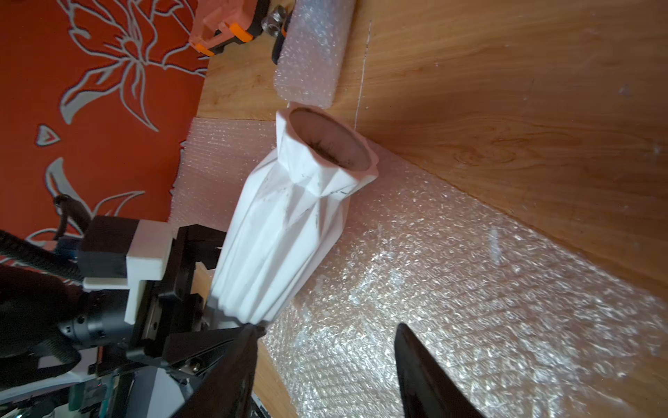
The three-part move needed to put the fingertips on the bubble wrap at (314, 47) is nineteen millimetres to the left, one hundred twenty-one millimetres up and two hundred eighty-four millimetres forward.
